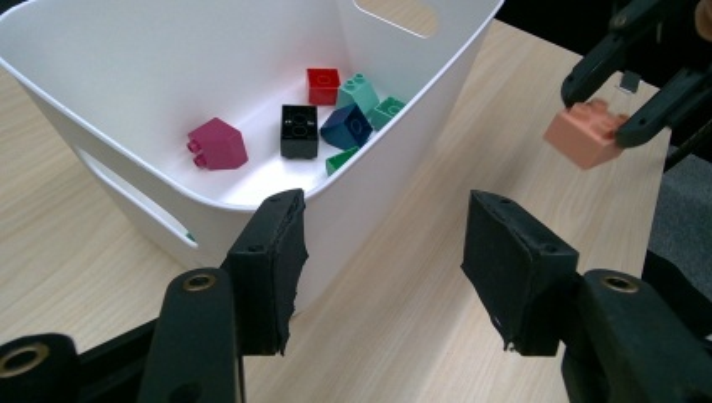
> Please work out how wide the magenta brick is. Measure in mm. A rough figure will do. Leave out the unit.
43
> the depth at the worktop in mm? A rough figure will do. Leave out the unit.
276
